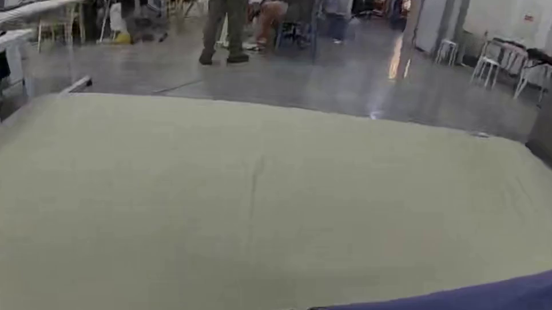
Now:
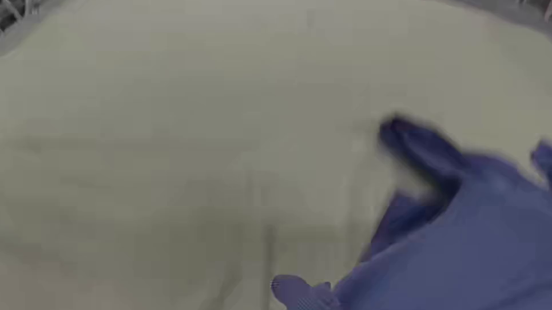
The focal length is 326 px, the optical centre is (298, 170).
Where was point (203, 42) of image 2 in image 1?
[139, 219]
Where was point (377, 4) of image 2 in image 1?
[337, 142]
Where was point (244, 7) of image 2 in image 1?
[189, 161]
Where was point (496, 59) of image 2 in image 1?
[465, 199]
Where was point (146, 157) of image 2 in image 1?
out of view
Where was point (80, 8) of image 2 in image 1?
[27, 146]
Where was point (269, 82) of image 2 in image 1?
[202, 286]
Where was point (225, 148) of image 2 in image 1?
out of view
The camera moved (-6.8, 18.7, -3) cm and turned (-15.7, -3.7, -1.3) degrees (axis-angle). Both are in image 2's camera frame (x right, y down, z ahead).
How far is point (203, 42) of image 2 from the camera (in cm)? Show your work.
In image 1: (139, 219)
Lens distortion: too large to triangulate
Estimated depth ≈ 60.4 cm
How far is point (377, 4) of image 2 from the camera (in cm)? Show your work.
In image 1: (337, 142)
Lens distortion: too large to triangulate
Estimated depth ≈ 89.9 cm
